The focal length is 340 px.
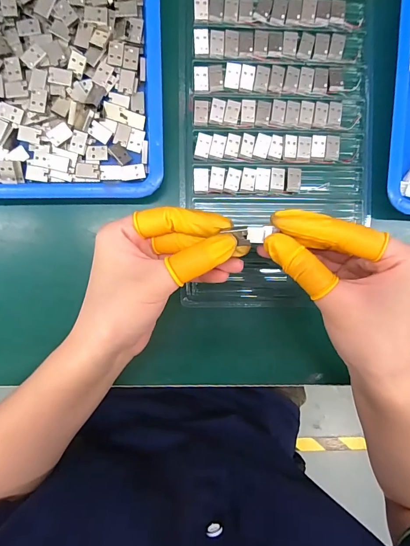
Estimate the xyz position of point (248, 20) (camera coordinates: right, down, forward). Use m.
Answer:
(0.037, -0.211, 0.287)

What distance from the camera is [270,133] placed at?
29.0 cm

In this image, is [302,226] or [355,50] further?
[355,50]

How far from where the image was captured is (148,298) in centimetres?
20.9

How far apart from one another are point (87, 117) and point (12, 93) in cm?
5.9

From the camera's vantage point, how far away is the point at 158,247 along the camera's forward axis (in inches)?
9.37

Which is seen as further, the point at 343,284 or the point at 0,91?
the point at 0,91

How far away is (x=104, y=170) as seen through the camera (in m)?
0.288

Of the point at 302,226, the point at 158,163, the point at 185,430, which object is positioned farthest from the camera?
the point at 185,430

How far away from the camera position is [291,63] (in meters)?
0.288

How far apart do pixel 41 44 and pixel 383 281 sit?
12.01 inches

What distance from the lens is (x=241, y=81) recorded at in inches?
11.29

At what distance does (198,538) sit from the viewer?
0.217m

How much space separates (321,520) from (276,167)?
0.934 feet

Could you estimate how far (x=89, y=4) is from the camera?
0.895 feet

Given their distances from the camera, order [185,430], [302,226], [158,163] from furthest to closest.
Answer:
[185,430] → [158,163] → [302,226]

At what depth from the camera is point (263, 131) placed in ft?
0.951

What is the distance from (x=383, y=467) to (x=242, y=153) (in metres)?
0.306

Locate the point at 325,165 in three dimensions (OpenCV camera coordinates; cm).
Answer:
(10.4, -9.3, 29.3)

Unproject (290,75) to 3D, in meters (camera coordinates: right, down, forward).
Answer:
(0.073, -0.167, 0.288)

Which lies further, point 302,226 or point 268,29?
point 268,29

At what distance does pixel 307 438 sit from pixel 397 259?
105.5 centimetres

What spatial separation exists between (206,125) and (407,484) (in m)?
0.354
